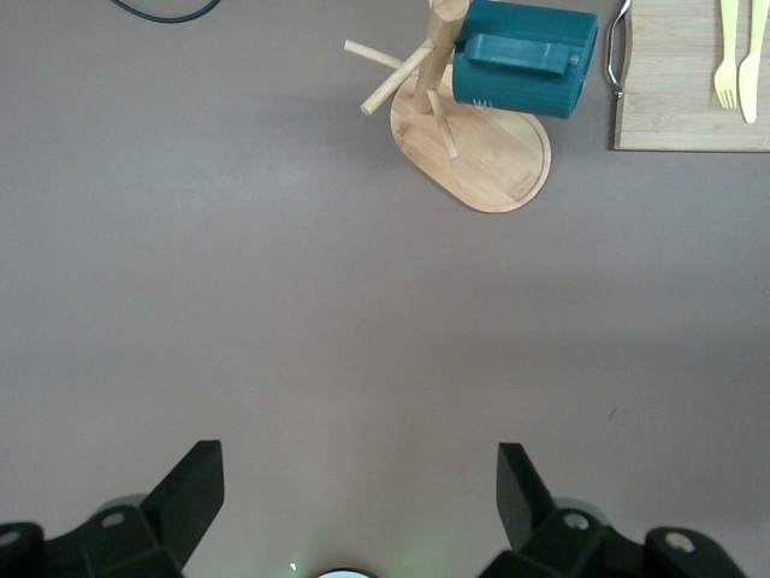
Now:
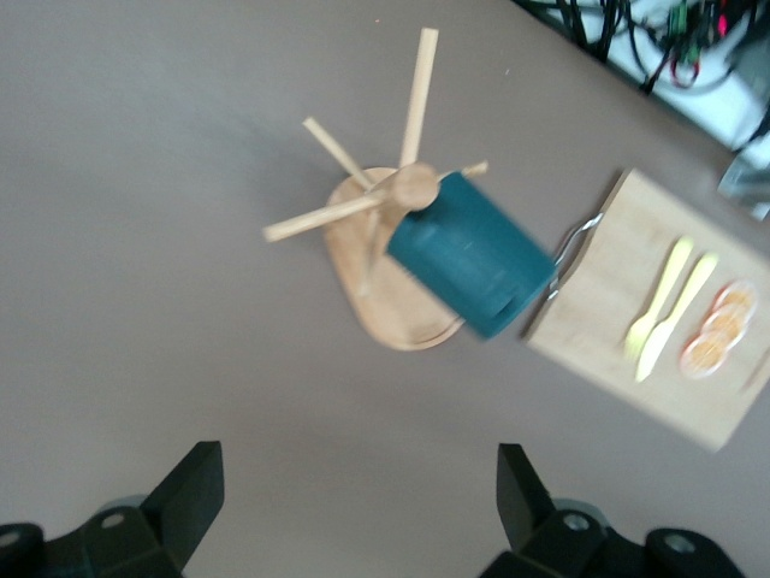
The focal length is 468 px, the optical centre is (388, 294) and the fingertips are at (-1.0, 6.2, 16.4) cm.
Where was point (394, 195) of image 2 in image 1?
[436, 21]
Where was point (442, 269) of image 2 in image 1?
[501, 60]
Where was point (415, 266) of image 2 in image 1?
[480, 87]
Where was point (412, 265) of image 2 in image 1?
[477, 89]
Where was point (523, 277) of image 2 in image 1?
[570, 37]
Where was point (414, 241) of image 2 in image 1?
[470, 57]
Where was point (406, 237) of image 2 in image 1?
[463, 64]
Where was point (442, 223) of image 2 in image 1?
[486, 31]
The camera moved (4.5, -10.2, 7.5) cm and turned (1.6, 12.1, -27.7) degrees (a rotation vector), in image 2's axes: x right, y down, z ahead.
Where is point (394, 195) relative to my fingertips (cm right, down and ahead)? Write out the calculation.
In image 1: (436, 21)
Lens distortion: small
With the camera's turn undone = (436, 21) rotated by (-1.6, -12.1, 27.7) degrees = (454, 73)
Disparity in y = 73 - 195 = -122 px
Pixels from centre = 73 - 294 = -221 px
Depth = (focal length · move down - pixels from centre · move ahead) / disparity = (468 · (-10.2) - (-221) · 7.5) / (-122) = (-4773.6 - (-1657.5)) / (-122) = -3116.1 / (-122) = 25.5 cm
Right of the camera = (x - centre x) · depth / focal length = (394 - 388) · 25.5 / 468 = 0.3 cm
Down from the camera = (y - centre y) · depth / focal length = (195 - 294) · 25.5 / 468 = -5.4 cm
From the fingertips = (right, down, depth) - fingertips = (0.3, -5.4, 25.5) - (-1.0, 6.2, 16.4) = (1.3, -11.6, 9.1) cm
If I closed now, would that point be between the fingertips? no
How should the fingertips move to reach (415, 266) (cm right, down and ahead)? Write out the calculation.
In image 1: (480, 87)
Lens distortion: small
With the camera's turn undone = (480, 87) rotated by (-1.6, -12.1, 27.7) degrees = (461, 150)
Disparity in y = 150 - 266 = -116 px
Pixels from centre = 150 - 294 = -144 px
Depth = (focal length · move down - pixels from centre · move ahead) / disparity = (468 · (-10.2) - (-144) · 7.5) / (-116) = (-4773.6 - (-1080)) / (-116) = -3693.6 / (-116) = 31.8 cm
Right of the camera = (x - centre x) · depth / focal length = (415 - 388) · 31.8 / 468 = 1.8 cm
Down from the camera = (y - centre y) · depth / focal length = (266 - 294) · 31.8 / 468 = -1.9 cm
From the fingertips = (right, down, depth) - fingertips = (1.8, -1.9, 31.8) - (-1.0, 6.2, 16.4) = (2.8, -8.1, 15.4) cm
If I closed now, would that point be between the fingertips? no
